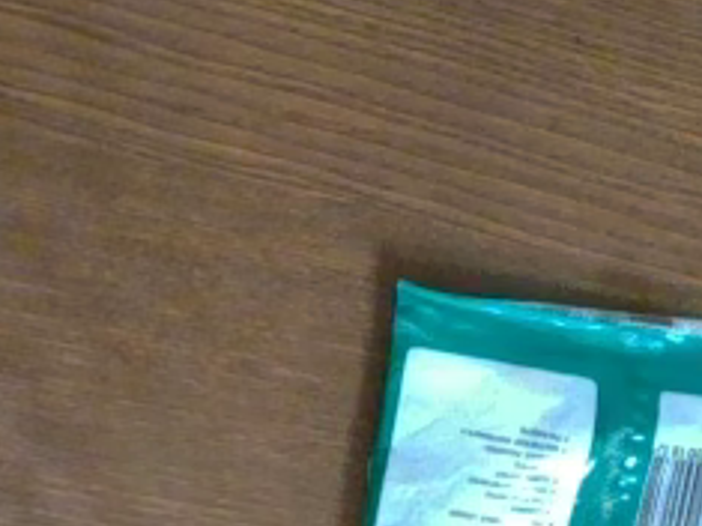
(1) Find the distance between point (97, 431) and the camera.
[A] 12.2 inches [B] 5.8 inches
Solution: A
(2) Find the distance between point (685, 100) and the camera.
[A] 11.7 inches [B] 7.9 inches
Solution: A
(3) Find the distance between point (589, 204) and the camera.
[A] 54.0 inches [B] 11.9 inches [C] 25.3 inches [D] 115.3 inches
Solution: B
